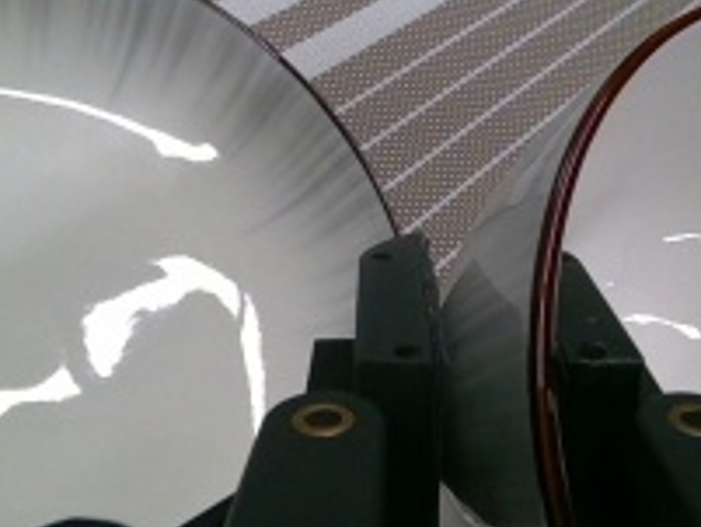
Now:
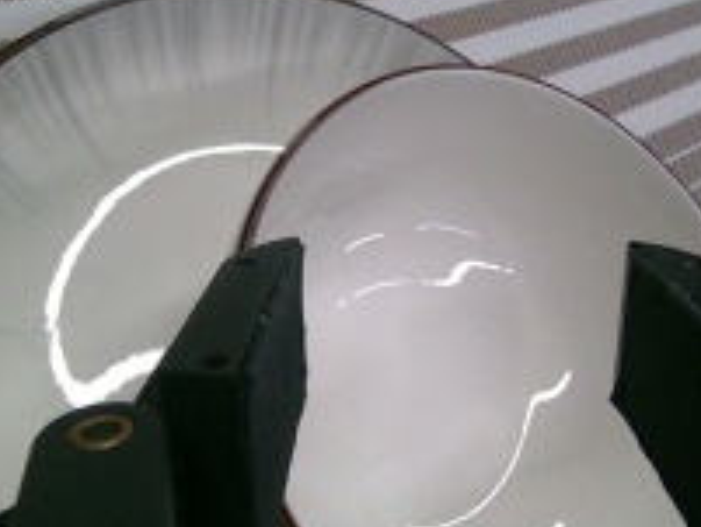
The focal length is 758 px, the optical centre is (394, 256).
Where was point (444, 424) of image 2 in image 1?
[170, 399]
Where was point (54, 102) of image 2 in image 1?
out of view
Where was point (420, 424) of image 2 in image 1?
[137, 406]
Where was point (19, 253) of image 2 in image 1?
out of view
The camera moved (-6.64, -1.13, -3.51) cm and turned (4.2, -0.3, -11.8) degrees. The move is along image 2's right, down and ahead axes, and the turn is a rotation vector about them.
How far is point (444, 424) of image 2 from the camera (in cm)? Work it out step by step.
Same point in image 1: (170, 399)
Lens distortion: small
Without the rotation = (170, 399) rotated by (-4.2, 0.3, 11.8) degrees = (141, 407)
Parallax in x = 141 - 444 = -303 px
Pixels from centre = 141 - 394 = -253 px
Depth = (focal length * move right - pixels from centre * move ahead) / parallax = (758 * (-6.64) - (-253) * (-3.51)) / (-303) = (-5033.12 - 888.03) / (-303) = -5921.15 / (-303) = 19.5 cm
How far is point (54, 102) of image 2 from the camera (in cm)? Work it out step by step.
Same point in image 1: out of view, so can't triangulate
Depth ~ 16.7 cm
